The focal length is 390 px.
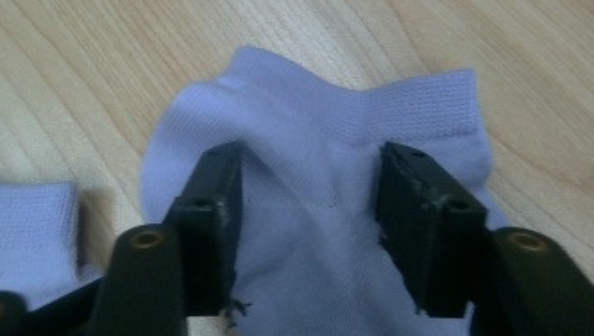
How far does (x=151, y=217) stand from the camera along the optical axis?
3.72 inches

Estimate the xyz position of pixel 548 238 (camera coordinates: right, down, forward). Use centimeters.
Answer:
(4.3, 1.2, 6.9)

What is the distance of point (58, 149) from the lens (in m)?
0.11

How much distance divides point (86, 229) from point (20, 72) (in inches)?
2.17

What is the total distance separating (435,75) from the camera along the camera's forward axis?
0.317 feet

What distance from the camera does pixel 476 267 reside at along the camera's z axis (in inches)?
2.84

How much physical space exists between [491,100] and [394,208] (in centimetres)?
5.9

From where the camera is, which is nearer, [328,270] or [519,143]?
[328,270]

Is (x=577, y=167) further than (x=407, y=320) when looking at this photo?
Yes

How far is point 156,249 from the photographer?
6.5cm

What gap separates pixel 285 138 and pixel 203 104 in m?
0.02

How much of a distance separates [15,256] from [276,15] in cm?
10.1

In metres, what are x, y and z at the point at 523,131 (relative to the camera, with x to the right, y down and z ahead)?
(0.067, -0.011, 0.120)

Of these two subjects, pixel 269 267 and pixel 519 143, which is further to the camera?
pixel 519 143

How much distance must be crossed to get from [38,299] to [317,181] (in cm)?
7.0

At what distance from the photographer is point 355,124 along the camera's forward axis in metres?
0.10

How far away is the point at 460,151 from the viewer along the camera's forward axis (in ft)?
0.32

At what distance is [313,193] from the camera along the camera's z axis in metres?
0.10

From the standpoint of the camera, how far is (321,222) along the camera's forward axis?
0.310 feet

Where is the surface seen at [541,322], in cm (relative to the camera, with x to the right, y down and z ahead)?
(3.1, 2.0, 5.2)

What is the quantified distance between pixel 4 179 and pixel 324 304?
9.7 cm
